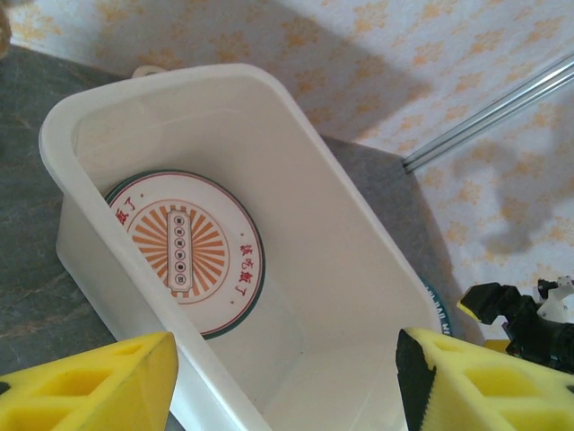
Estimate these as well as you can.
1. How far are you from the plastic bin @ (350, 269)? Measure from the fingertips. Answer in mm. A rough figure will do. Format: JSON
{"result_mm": 303}
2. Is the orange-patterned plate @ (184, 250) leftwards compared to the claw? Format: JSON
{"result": true}
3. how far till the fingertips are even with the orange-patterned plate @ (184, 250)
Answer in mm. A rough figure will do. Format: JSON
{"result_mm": 244}
